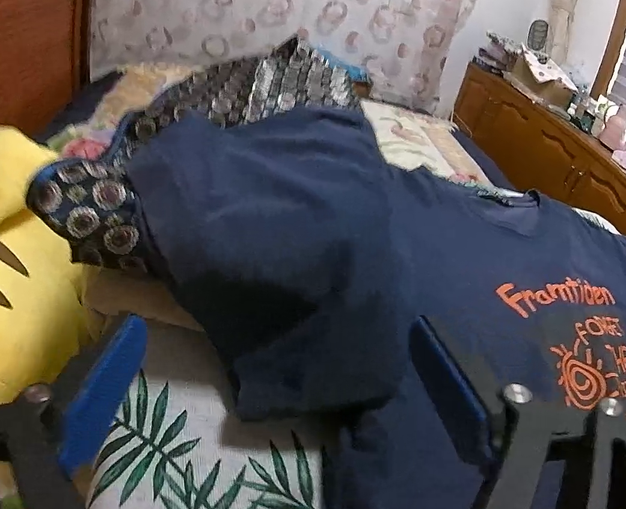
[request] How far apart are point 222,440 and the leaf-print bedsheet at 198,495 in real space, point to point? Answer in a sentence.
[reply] A straight line from point 222,440 to the leaf-print bedsheet at 198,495 would be 0.029 meters long.
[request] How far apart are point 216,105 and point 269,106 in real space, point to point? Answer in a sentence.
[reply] A straight line from point 216,105 to point 269,106 would be 0.039 meters long.
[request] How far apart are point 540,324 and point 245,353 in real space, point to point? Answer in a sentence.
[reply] A straight line from point 540,324 to point 245,353 would be 0.233 meters long.
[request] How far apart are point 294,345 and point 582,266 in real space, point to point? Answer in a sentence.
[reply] A straight line from point 294,345 to point 582,266 would be 0.361 meters long.
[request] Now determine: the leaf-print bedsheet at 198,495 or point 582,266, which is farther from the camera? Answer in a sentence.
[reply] Ranking the leaf-print bedsheet at 198,495 and point 582,266 by depth, the farther comes out as point 582,266.
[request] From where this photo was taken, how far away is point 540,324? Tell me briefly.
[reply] Looking through the camera, point 540,324 is about 0.253 meters away.
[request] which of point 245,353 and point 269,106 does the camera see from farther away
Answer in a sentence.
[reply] Of point 245,353 and point 269,106, the one sitting further away is point 269,106.
